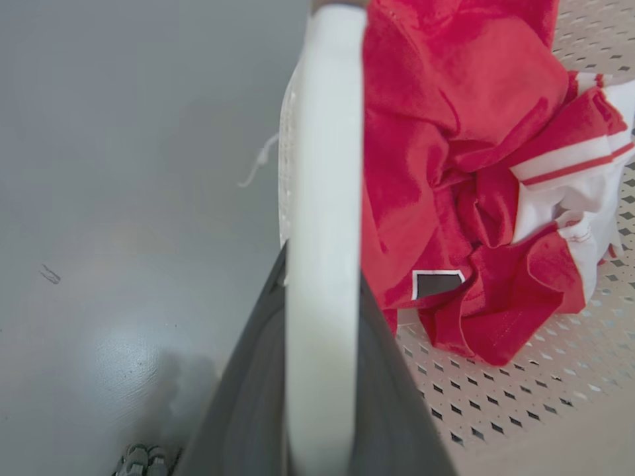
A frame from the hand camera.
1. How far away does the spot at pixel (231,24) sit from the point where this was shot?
roughly 13.8 inches
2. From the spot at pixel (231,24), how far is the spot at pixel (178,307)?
roughly 13.2 inches
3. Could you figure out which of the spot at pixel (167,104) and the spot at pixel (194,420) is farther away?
the spot at pixel (194,420)
